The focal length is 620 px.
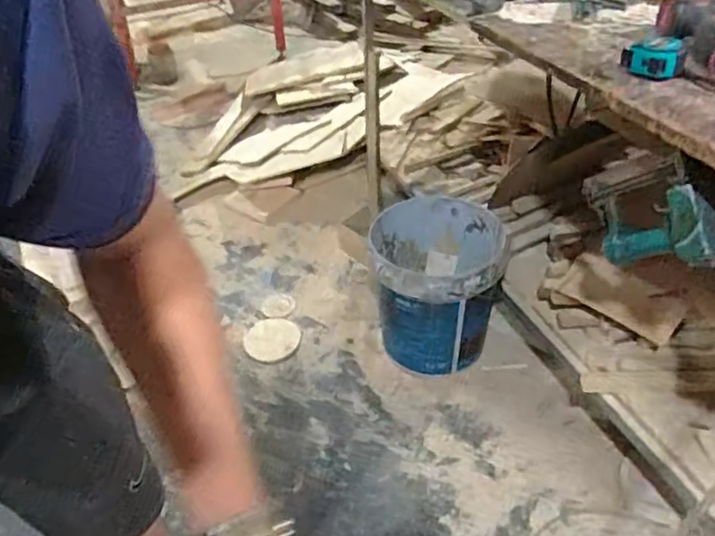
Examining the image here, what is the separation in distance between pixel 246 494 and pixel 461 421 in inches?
39.04

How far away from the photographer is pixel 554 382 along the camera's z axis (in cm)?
135.9

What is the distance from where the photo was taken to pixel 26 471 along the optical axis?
0.594m

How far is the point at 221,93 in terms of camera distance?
2.428 m

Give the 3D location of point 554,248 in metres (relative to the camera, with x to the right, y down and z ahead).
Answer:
(0.422, -0.041, 1.320)

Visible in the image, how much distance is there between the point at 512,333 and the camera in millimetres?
1443

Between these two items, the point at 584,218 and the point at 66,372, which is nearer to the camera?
the point at 66,372

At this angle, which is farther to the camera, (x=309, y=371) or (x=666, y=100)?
(x=309, y=371)

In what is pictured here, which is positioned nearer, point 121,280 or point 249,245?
point 121,280

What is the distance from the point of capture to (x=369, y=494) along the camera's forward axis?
1.192 m

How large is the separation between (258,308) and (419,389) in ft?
1.544

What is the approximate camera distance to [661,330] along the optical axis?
108.7 centimetres

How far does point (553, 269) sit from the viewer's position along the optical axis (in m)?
1.267

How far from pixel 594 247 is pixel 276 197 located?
98.1 cm

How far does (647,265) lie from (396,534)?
697 millimetres

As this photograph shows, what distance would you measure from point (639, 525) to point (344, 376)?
0.648 m

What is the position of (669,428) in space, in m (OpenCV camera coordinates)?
(0.530, 0.272, 1.051)

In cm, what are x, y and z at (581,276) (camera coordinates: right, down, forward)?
(43.0, 1.6, 118.8)

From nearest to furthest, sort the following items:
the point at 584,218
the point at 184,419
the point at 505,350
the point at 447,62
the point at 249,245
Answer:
the point at 184,419 < the point at 584,218 < the point at 505,350 < the point at 249,245 < the point at 447,62

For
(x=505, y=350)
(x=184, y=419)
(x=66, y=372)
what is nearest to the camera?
(x=184, y=419)

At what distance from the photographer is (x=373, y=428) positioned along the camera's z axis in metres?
1.297

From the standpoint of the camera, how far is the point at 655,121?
70.7 cm

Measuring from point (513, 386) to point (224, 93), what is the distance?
1.655 m
